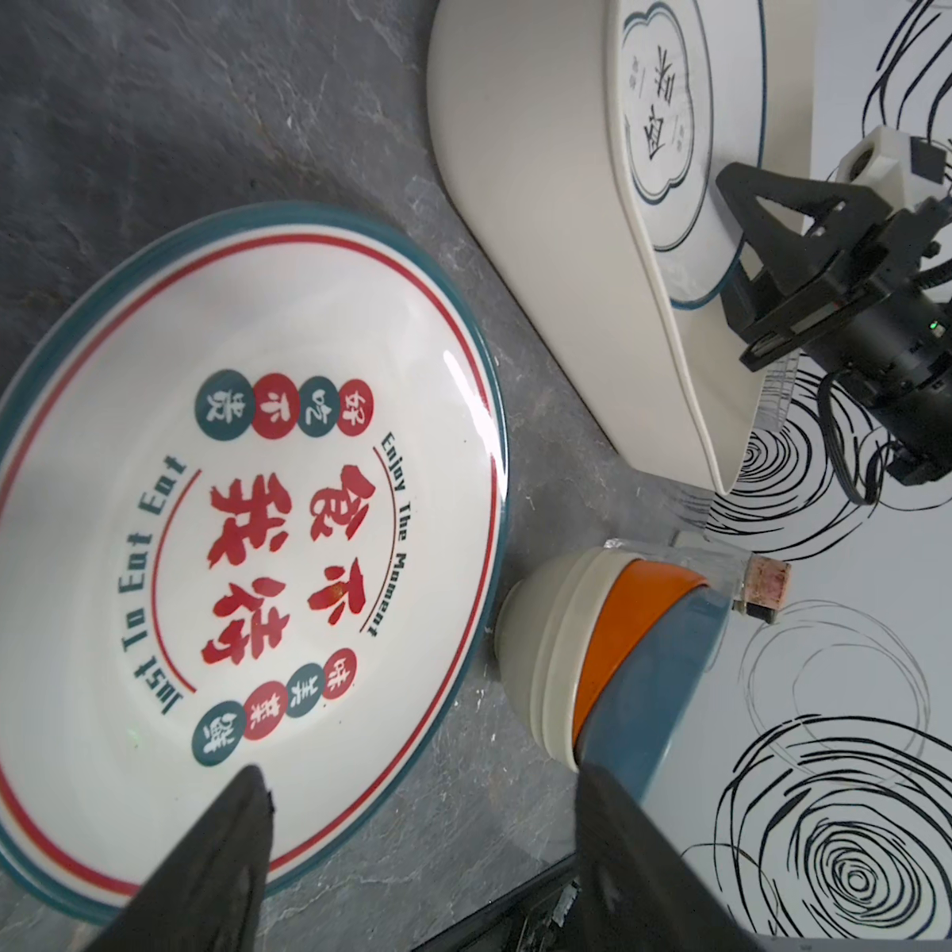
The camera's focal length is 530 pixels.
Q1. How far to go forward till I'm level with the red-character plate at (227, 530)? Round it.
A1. 7 cm

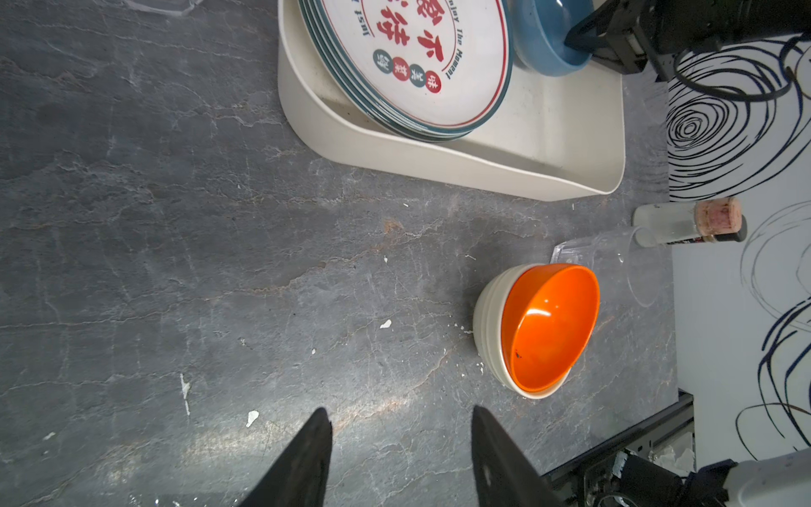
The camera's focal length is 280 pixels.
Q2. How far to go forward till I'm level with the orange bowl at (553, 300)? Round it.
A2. 17 cm

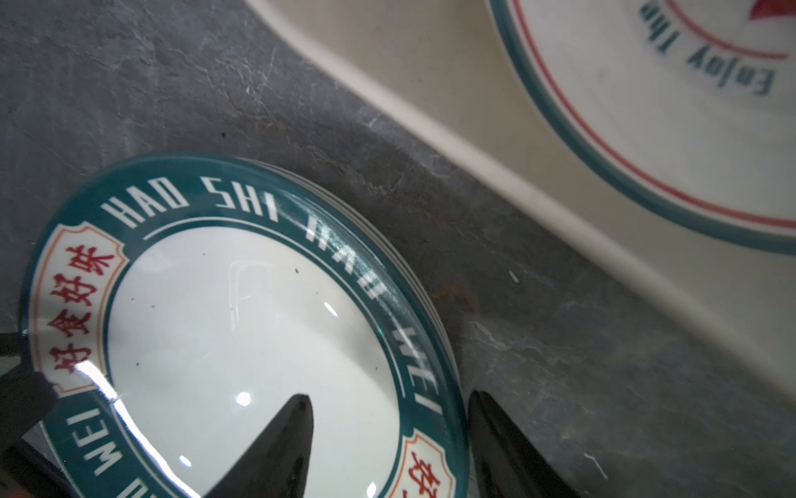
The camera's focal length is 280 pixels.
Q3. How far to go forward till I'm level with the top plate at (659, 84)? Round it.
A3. 4 cm

